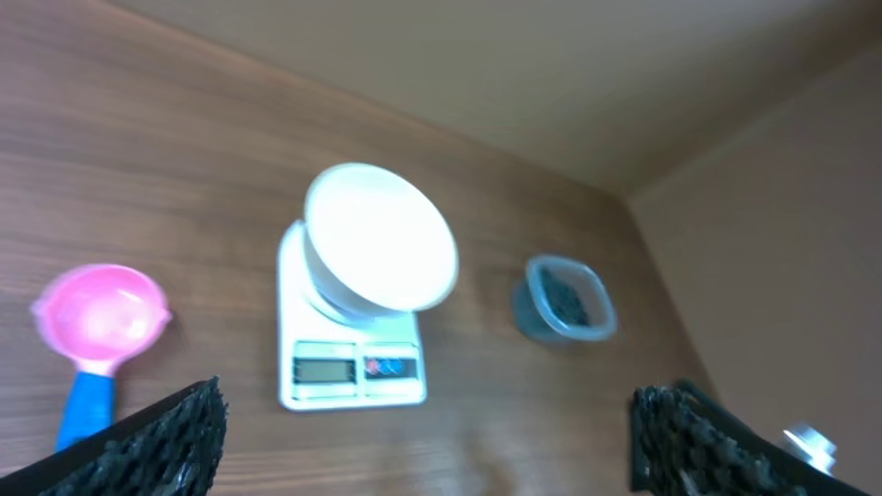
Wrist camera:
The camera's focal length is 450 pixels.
Prompt: Would the scoop seen at [99, 309] appear on the right or left if this photo were shown unmirrored?
Response: left

Prompt: Of the gripper's right or left sides in the wrist camera view, which one has the scoop seen at [99, 309]?
Response: left

